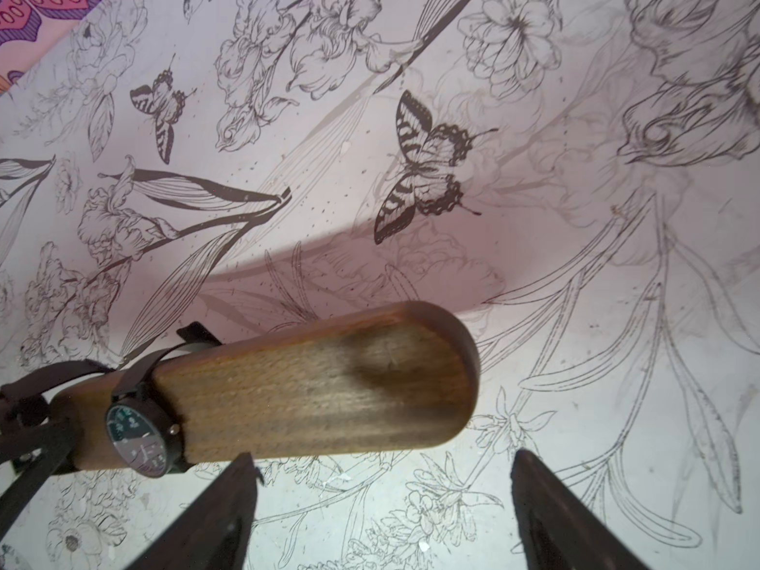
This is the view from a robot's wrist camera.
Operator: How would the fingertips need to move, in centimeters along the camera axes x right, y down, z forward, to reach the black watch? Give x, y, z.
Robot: (-11.0, 1.0, 5.5)
